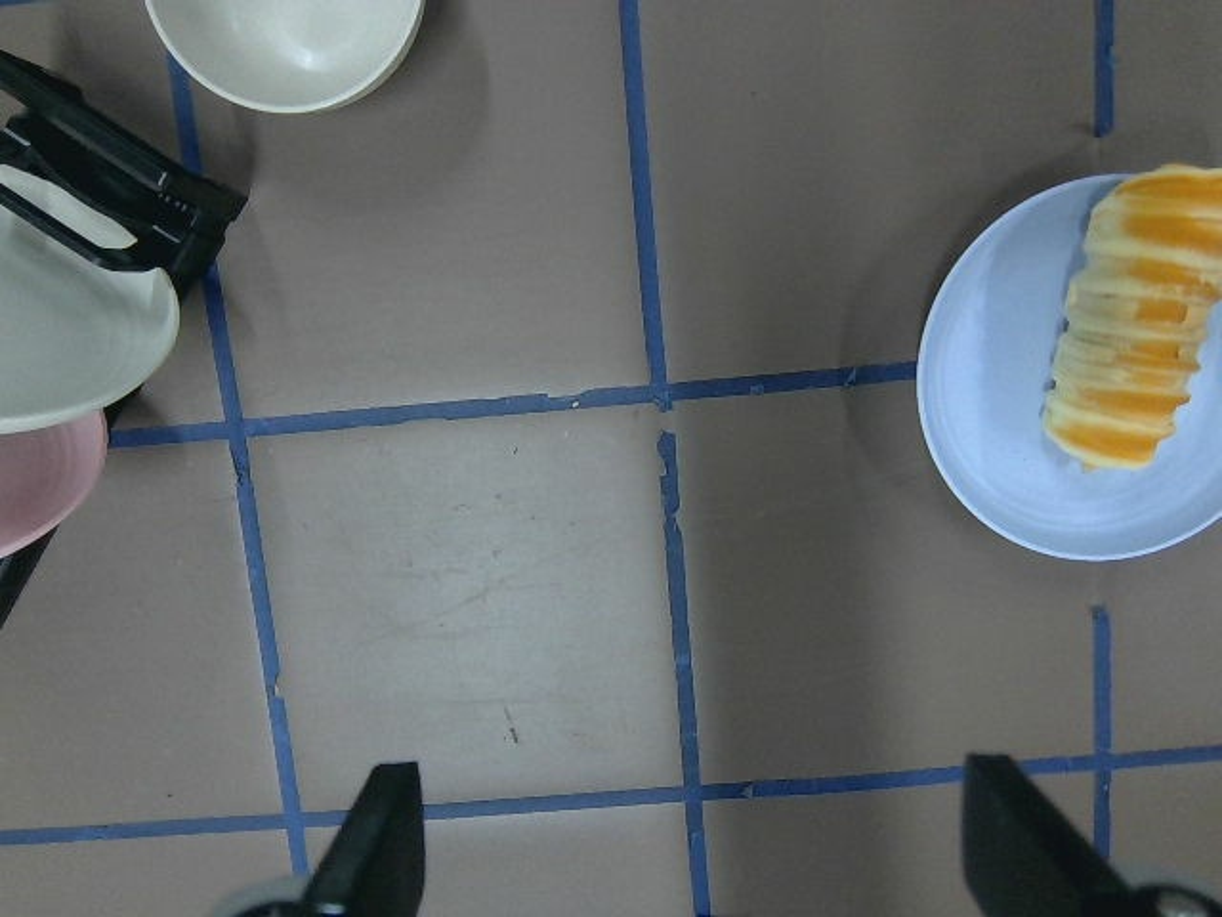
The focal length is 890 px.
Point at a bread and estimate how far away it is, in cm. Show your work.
Position in the image: (1148, 287)
Endpoints: (1091, 466), (1183, 166)
Apparent span = sqrt((1183 - 1091)^2 + (466 - 166)^2) = 314 px
Real span ≈ 14.8 cm
Depth = focal length * real span / apparent span = 890 * 14.8 / 314 = 41.9 cm
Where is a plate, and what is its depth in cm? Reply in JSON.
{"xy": [995, 323], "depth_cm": 47.6}
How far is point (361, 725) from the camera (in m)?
0.525
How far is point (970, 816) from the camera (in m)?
0.142
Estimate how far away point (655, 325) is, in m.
0.485
